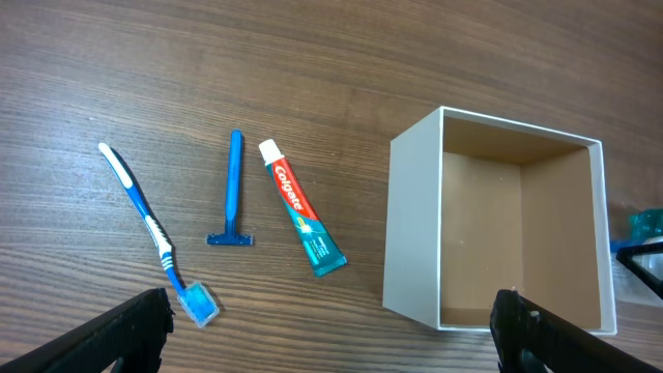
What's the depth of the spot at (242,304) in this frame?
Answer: ~31.8 centimetres.
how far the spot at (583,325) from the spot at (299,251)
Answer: ~28.5 centimetres.
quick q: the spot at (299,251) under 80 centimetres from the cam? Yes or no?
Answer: Yes.
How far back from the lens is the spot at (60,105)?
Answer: ~30.8 centimetres.
